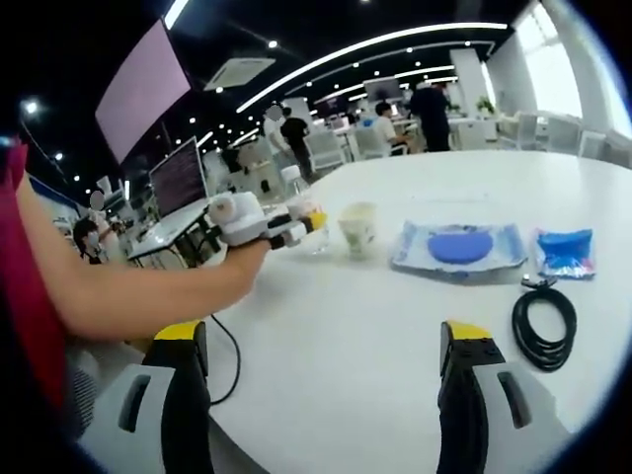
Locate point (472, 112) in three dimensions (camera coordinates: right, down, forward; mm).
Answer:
(3727, -2957, 3473)

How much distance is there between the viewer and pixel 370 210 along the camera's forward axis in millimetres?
338

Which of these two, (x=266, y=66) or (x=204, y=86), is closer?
(x=204, y=86)

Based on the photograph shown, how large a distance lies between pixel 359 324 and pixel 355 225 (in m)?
0.15

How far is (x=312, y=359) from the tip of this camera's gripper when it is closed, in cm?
12.7

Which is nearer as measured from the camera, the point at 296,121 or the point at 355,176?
the point at 355,176

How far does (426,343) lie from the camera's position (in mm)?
182

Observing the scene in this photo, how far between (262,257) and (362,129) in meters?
2.57

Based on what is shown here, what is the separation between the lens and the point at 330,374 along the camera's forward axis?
0.19 m

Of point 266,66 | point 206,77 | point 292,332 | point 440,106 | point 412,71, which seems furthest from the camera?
point 412,71

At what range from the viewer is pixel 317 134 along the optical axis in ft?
8.87

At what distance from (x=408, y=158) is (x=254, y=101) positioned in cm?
484.8

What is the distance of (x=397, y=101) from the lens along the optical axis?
2.65 metres

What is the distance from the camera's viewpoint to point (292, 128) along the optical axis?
2.97 metres

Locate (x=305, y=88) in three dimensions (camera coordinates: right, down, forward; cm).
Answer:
(-40.9, -399.3, 480.0)

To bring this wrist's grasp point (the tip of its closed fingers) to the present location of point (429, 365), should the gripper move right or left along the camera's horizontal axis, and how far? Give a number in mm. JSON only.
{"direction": "right", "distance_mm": 97}

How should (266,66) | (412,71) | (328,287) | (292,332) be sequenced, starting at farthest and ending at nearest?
(412,71) > (266,66) > (328,287) > (292,332)

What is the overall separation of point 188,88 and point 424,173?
818mm

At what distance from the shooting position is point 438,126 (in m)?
2.03

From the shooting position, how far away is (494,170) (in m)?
0.49

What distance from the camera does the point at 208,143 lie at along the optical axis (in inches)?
171.03

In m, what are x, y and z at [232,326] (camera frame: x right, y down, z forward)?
(-0.144, 0.154, 0.298)

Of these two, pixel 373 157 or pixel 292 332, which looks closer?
pixel 292 332

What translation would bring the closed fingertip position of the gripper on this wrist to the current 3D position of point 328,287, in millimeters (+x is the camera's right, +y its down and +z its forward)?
(1, 31, 192)

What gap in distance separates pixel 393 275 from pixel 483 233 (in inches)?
6.61

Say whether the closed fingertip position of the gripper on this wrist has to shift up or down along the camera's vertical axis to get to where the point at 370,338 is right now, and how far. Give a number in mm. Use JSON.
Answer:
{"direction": "down", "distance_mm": 67}

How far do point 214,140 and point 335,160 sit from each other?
11.471 feet
